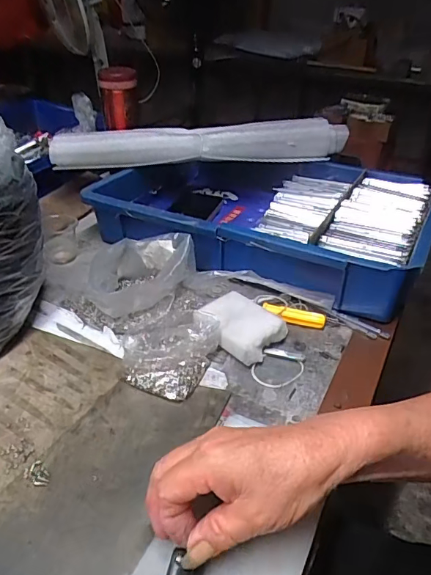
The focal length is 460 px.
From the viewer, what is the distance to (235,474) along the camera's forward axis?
0.251 metres

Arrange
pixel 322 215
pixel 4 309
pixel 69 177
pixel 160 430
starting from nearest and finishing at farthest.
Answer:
pixel 160 430
pixel 4 309
pixel 322 215
pixel 69 177

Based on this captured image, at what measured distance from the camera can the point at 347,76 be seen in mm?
1768

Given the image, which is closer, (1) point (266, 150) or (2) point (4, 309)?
(2) point (4, 309)

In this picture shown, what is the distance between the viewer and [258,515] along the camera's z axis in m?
0.251

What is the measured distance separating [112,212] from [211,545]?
0.424m

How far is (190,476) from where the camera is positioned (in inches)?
10.18

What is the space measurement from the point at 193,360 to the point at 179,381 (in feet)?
0.098

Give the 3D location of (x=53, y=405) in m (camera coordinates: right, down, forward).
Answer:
(-0.142, 0.103, 0.400)

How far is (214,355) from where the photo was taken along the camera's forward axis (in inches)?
18.01

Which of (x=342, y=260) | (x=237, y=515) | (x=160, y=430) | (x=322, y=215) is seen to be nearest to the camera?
(x=237, y=515)

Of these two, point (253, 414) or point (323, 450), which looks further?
point (253, 414)

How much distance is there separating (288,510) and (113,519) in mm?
136

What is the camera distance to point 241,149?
65.8 centimetres

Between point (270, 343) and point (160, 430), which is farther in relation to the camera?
point (270, 343)

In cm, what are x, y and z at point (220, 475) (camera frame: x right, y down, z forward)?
(0.3, 10.4, 25.2)

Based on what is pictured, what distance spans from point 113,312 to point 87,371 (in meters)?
0.067

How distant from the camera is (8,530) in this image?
0.310 metres

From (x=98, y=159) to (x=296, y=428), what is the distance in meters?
0.506

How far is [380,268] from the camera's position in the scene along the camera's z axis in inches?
17.87

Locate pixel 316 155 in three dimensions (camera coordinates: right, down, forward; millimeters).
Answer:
(149, -196, 678)

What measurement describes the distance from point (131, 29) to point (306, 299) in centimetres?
189.9

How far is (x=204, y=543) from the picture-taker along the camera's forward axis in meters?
0.265
